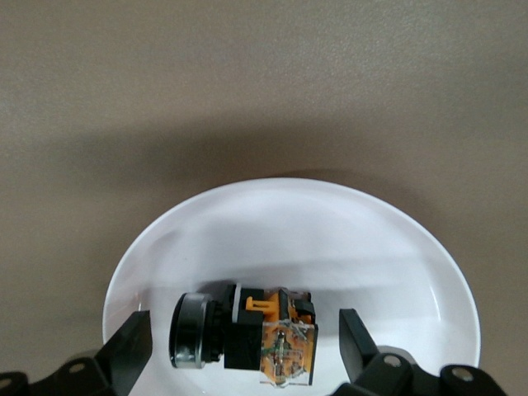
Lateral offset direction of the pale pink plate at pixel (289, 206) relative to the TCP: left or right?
Right.
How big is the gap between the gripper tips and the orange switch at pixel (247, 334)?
22 mm.
